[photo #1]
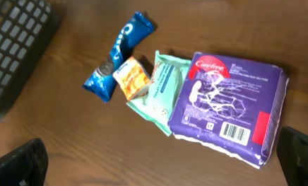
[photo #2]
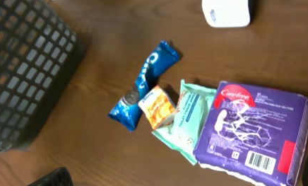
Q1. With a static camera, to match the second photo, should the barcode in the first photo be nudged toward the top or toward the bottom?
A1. toward the bottom

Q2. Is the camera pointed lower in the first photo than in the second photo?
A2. yes

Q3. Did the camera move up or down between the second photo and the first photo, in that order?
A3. down

